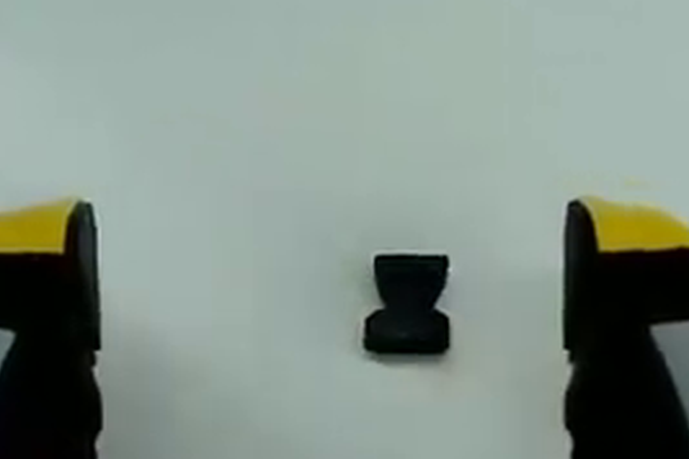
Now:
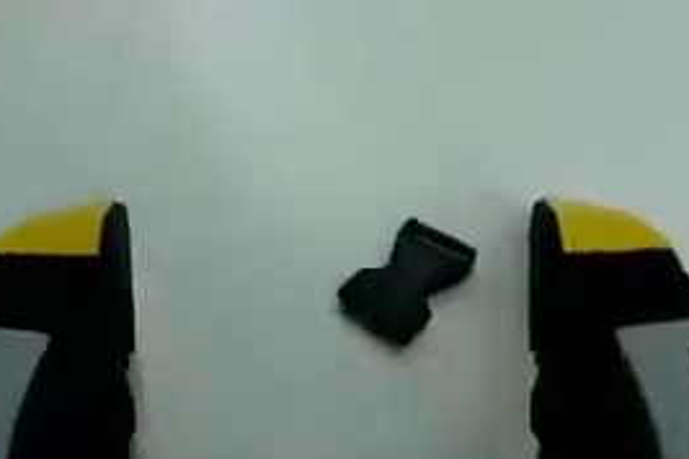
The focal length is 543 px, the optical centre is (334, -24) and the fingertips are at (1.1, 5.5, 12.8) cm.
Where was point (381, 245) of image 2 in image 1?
[364, 290]
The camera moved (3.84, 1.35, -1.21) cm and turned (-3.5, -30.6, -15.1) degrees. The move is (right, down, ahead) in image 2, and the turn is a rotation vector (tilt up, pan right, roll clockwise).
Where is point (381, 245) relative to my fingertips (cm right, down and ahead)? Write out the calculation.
Match in image 1: (364, 290)
Lens distortion: noticeable, but triangulation still works here
Corrected for the turn = (364, 290) rotated by (3.5, 30.6, 15.1) degrees = (587, 326)
Shift in x = 587 - 381 = 206 px
Pixels from centre = 587 - 334 = 253 px
Depth = (focal length × move right - pixels from centre × move ahead) / shift = (543 × 3.84 - 253 × (-1.21)) / 206 = (2085.12 - (-306.13)) / 206 = 2391.25 / 206 = 11.6 cm
Right of the camera ≈ 1.1 cm
Down from the camera ≈ 6.3 cm
From the fingertips = (right, down, depth) - fingertips = (1.1, 6.3, 11.6) - (1.1, 5.5, 12.8) = (0.0, 0.8, -1.2) cm
Is that point where the fingertips would close? yes
